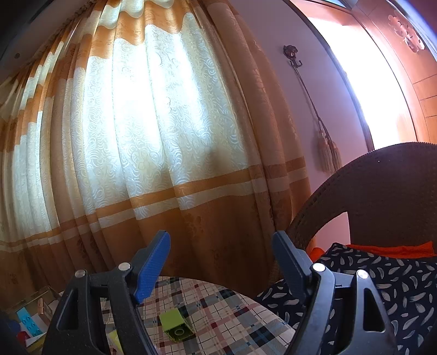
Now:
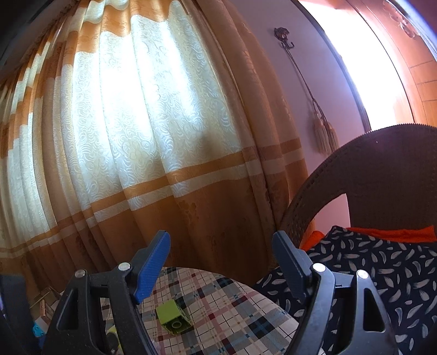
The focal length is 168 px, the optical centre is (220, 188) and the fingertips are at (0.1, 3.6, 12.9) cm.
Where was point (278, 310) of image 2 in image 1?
[279, 320]
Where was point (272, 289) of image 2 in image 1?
[272, 303]
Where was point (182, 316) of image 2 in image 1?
[185, 324]
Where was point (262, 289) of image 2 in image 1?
[262, 302]
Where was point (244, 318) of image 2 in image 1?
[246, 328]
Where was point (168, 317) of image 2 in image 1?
[171, 325]
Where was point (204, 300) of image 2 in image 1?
[207, 309]
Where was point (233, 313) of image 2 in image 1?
[235, 322]
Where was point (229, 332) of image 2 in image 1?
[231, 340]
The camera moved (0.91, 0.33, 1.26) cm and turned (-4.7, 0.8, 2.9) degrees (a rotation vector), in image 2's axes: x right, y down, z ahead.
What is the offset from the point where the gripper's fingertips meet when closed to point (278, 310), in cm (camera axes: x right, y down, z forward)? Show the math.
Same point in image 1: (279, 320)
Lens distortion: too large to triangulate
Depth by eye: about 14.9 cm
Right of the camera: about 6.8 cm
Down from the camera: about 14.2 cm
From the fingertips = (right, down, depth) - fingertips = (6.8, 14.2, 14.9) - (0.1, 3.6, 12.9) = (6.7, 10.6, 2.0) cm
Would closing now pinch that exact spot? no
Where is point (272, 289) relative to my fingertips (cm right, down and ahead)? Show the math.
Same point in image 1: (272, 303)
Lens distortion: too large to triangulate
Depth by eye: about 25.6 cm
Right of the camera: about 9.6 cm
Down from the camera: about 18.6 cm
From the fingertips = (right, down, depth) - fingertips = (9.6, 18.6, 25.6) - (0.1, 3.6, 12.9) = (9.5, 15.0, 12.7) cm
Would closing now pinch that exact spot? no
